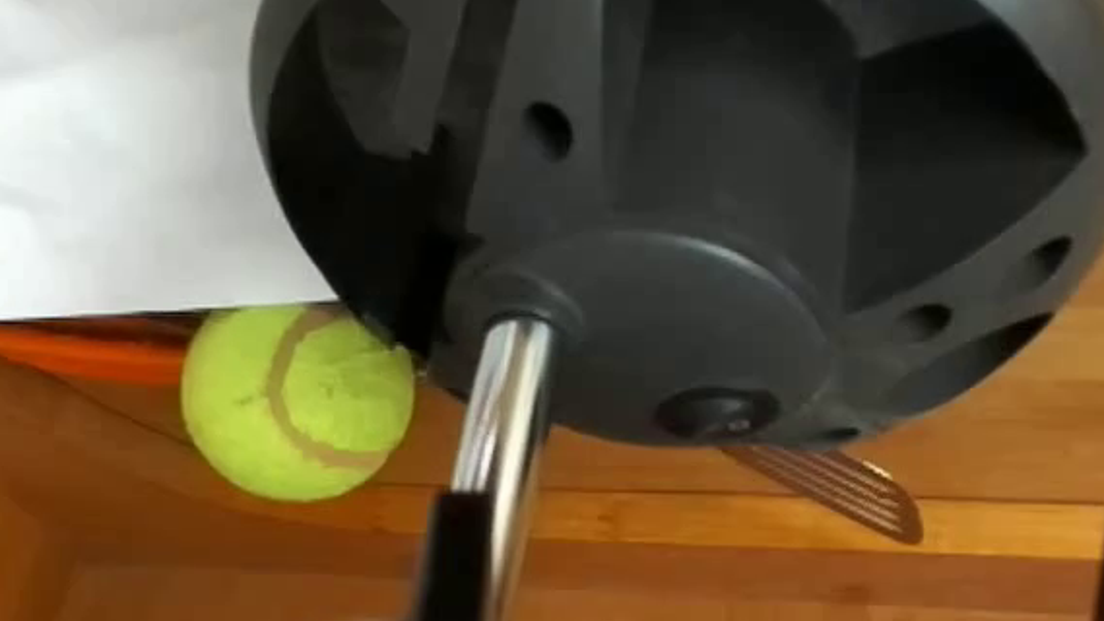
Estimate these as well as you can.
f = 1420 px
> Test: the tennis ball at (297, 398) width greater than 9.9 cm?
no
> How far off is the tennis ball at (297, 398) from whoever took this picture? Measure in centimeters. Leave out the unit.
37.1
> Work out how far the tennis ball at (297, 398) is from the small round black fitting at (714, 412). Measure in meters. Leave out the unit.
0.151
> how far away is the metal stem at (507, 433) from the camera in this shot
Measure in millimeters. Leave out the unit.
233
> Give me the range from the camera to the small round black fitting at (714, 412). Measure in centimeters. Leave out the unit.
25.3
